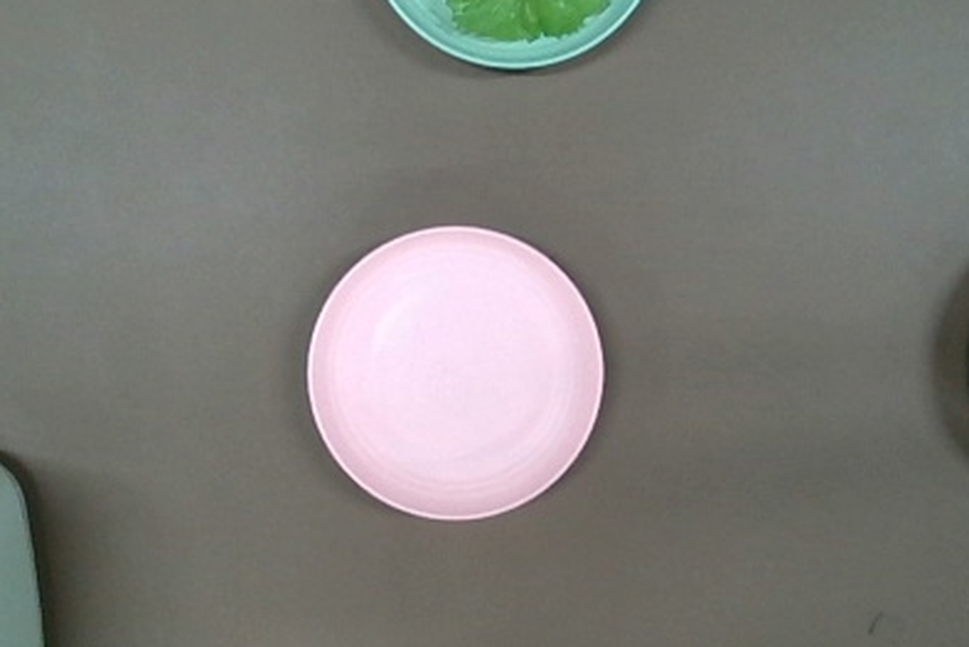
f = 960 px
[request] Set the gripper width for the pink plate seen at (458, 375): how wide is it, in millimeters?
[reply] 199
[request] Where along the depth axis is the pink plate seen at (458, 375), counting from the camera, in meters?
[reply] 0.658
